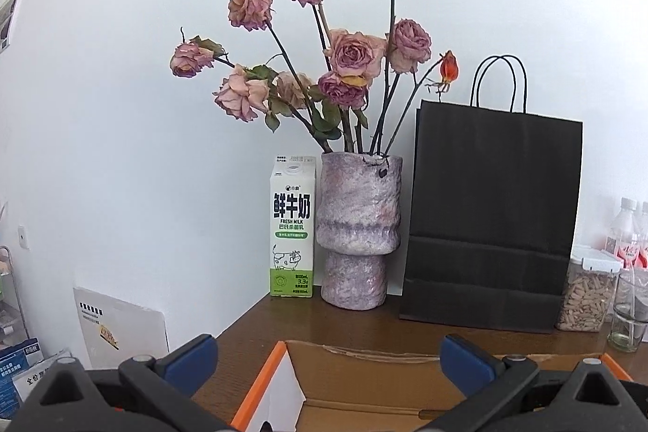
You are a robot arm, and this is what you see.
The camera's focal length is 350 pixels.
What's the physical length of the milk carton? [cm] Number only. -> 23.7
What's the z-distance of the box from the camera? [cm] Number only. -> 30.4
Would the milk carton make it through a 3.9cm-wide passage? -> nope
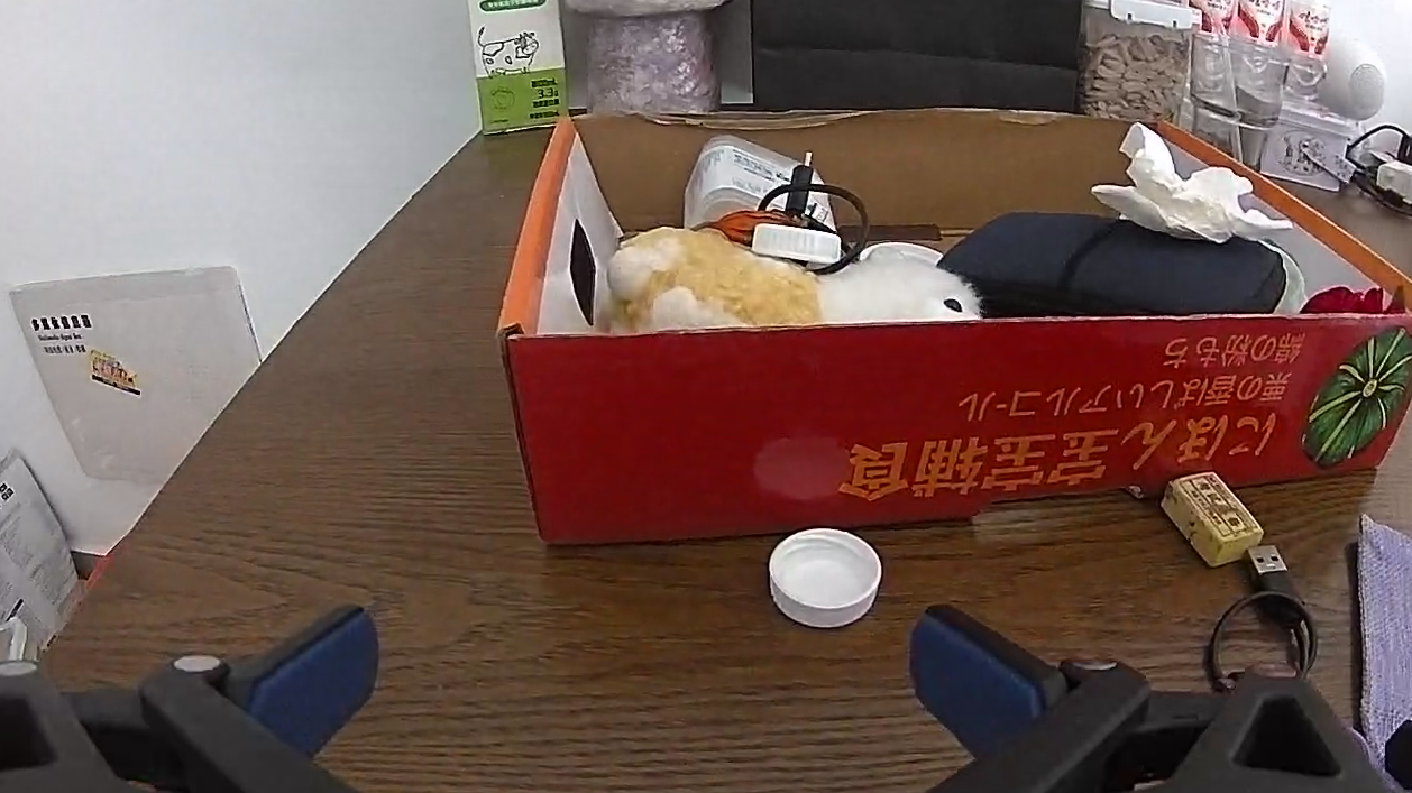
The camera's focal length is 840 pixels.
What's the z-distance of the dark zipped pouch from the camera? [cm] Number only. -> 26.6
